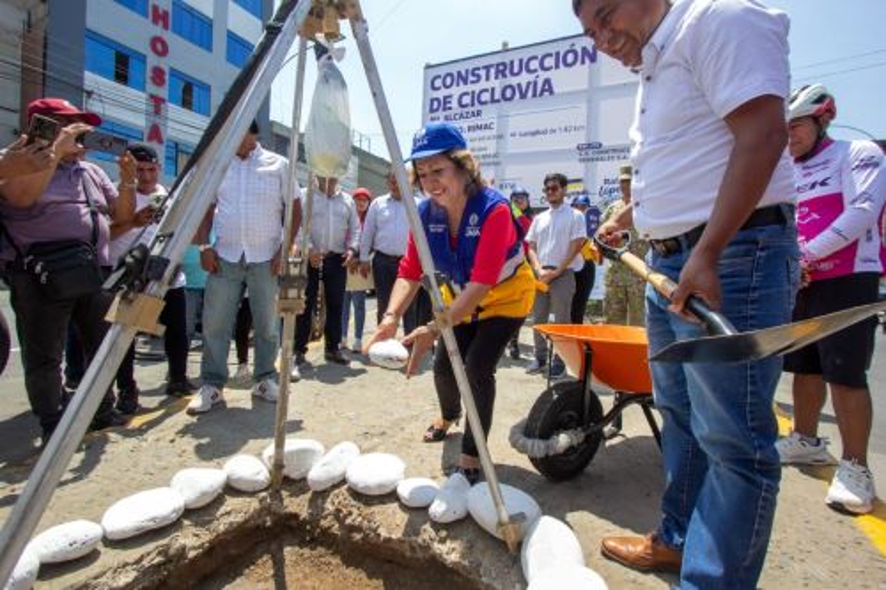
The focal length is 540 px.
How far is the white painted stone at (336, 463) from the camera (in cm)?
245.1
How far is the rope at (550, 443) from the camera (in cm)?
239.6
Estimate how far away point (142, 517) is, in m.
2.057
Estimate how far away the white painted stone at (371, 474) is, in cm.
238.7
